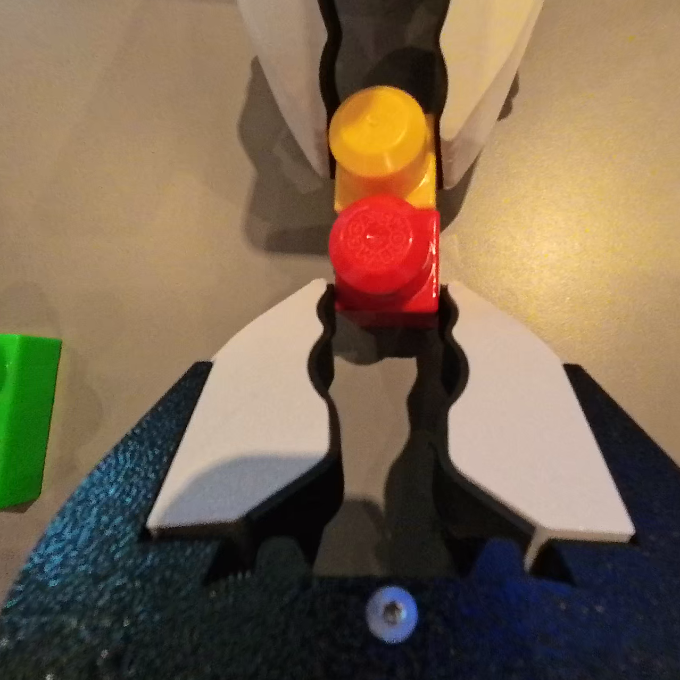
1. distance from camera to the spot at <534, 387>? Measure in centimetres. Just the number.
8.5
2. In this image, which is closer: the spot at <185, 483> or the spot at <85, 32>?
spot at <185, 483>
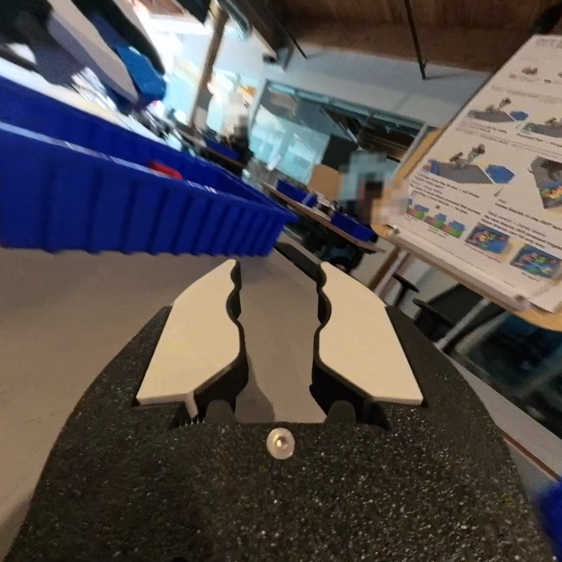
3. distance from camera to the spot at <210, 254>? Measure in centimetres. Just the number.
37.9
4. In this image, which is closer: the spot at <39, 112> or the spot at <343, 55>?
spot at <39, 112>
